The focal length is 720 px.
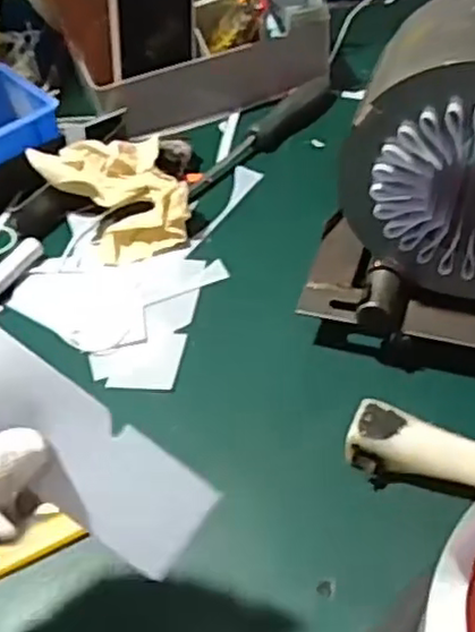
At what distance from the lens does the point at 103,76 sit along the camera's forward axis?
2.060 feet

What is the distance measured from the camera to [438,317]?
17.76 inches

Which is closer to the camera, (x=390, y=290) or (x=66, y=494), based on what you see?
(x=66, y=494)

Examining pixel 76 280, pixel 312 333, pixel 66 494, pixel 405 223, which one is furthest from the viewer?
pixel 76 280

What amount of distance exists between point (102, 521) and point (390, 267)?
0.808ft

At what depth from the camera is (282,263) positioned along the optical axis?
538 mm

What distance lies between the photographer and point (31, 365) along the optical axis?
0.979 ft

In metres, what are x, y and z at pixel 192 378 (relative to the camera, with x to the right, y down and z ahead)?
(-0.030, 0.042, 0.479)

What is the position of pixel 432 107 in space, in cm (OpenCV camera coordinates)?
(9.9, -10.5, 36.6)

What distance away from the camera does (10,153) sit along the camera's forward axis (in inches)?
23.59

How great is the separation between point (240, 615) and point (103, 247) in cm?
30.0

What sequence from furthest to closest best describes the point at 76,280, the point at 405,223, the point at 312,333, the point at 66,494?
the point at 76,280, the point at 312,333, the point at 405,223, the point at 66,494

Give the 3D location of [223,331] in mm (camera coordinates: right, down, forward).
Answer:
(-9, 11, 503)

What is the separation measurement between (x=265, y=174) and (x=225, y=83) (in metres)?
0.115

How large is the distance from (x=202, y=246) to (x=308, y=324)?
115 millimetres

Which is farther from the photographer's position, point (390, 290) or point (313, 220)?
point (313, 220)

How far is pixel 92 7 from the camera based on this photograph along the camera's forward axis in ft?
1.963

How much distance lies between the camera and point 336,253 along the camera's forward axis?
0.500 m

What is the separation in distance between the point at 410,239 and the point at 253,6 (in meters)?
0.301

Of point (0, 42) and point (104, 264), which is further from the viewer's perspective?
point (0, 42)

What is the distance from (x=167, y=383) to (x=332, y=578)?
169mm

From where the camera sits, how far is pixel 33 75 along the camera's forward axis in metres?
0.699

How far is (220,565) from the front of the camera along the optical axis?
0.388m
